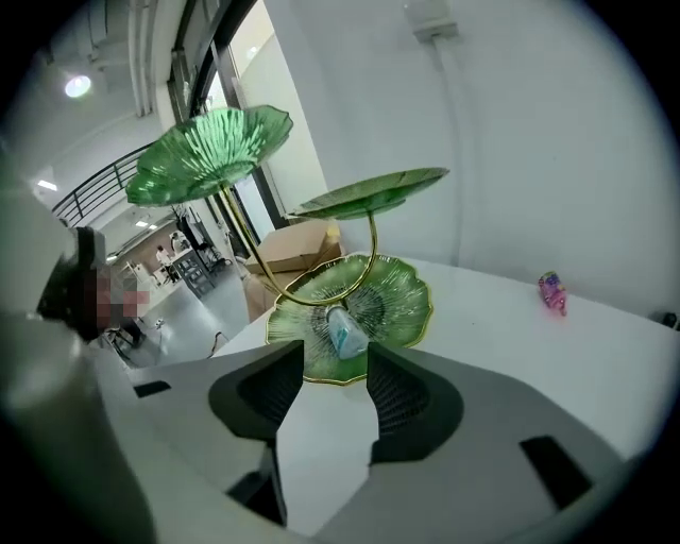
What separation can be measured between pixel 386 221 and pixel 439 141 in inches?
9.03

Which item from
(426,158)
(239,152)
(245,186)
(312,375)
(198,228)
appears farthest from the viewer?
(198,228)

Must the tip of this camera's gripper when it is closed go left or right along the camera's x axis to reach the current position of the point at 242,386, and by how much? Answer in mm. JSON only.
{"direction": "left", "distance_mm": 24}

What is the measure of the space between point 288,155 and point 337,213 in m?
1.083

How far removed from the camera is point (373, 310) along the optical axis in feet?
0.790

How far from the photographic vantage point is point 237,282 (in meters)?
2.351

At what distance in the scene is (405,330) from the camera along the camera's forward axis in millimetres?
175

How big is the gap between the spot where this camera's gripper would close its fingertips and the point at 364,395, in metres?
0.120

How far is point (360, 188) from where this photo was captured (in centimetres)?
26.5

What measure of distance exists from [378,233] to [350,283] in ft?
0.692

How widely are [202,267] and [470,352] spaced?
3.424 metres

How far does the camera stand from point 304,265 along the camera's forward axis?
44.5cm

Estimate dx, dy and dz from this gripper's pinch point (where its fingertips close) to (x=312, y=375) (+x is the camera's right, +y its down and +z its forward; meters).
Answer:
(-0.017, 0.065, 0.045)

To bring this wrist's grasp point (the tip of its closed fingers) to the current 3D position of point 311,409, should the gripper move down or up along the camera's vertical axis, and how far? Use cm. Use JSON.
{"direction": "down", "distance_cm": 12.3}

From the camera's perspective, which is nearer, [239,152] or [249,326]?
[239,152]

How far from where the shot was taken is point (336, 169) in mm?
406

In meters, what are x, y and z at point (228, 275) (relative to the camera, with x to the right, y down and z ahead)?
(-1.993, 0.184, 2.676)

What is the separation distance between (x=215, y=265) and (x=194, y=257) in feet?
2.498

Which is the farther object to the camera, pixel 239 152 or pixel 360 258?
pixel 360 258

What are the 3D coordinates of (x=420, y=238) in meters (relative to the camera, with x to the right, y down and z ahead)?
(0.222, -0.072, 0.387)

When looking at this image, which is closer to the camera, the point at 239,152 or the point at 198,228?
the point at 239,152

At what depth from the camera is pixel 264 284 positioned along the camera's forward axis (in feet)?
1.724

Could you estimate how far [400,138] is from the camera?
0.280m

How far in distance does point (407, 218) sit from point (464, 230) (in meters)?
0.141

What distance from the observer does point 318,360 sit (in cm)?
18.0

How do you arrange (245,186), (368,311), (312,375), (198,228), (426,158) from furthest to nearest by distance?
(198,228) > (245,186) > (426,158) > (368,311) > (312,375)

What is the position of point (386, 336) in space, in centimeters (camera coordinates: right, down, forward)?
(6.4, 9.0, 18.9)
